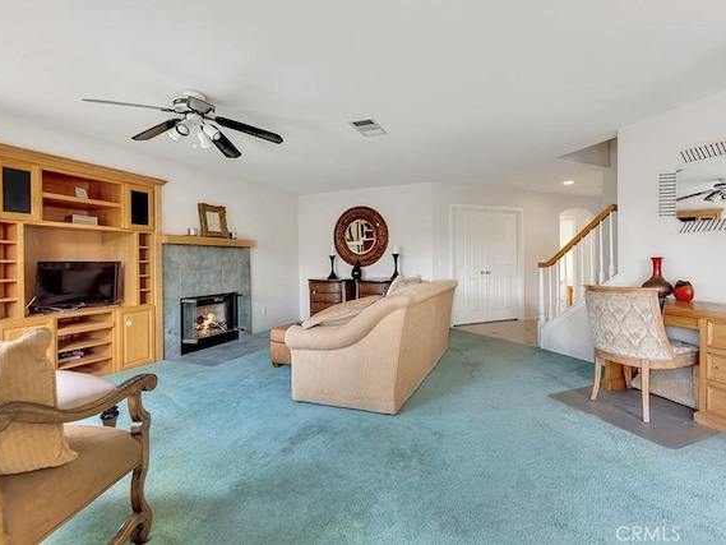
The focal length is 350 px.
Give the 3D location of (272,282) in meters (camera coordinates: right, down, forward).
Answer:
(-1.54, 0.18, 6.20)

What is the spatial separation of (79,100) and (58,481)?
9.56ft

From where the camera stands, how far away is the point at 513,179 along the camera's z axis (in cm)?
544

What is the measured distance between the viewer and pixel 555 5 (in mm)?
1716

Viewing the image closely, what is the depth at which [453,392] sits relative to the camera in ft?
9.74

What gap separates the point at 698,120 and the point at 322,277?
17.5 feet

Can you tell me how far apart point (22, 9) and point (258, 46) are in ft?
3.63

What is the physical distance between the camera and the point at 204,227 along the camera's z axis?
4.90 m

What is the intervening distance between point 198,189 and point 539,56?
14.1 ft

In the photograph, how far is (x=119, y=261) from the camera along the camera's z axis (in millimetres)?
4189

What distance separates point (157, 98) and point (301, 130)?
1.19 metres

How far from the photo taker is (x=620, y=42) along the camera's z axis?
199 cm

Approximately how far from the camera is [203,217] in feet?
16.1

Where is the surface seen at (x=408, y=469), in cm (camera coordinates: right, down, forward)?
(25, 106, 190)

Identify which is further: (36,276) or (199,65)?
(36,276)

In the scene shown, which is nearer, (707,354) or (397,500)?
(397,500)

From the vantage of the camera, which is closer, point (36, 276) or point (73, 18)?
point (73, 18)

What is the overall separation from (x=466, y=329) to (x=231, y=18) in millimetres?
4930

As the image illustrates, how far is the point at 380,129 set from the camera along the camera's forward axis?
3.41 meters

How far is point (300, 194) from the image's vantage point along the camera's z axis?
21.8 ft

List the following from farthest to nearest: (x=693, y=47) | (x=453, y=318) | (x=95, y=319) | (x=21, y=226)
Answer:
(x=453, y=318)
(x=95, y=319)
(x=21, y=226)
(x=693, y=47)

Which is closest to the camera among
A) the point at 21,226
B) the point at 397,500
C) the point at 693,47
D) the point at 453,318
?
the point at 397,500

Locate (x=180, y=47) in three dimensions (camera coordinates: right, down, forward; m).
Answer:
(-1.05, -1.30, 2.12)
